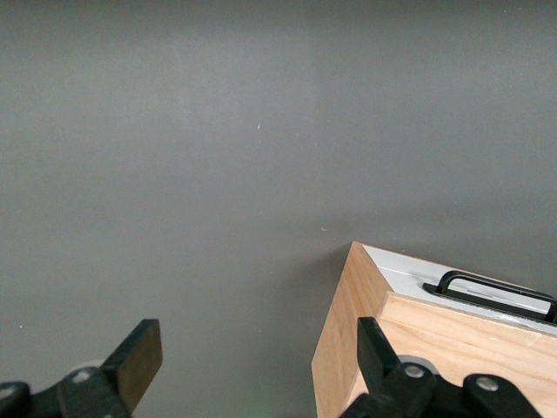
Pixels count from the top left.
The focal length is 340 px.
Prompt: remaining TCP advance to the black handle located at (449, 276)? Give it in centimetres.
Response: 26.6 cm

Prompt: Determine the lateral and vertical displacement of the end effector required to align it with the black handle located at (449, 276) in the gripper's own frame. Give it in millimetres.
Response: right 227 mm, down 43 mm

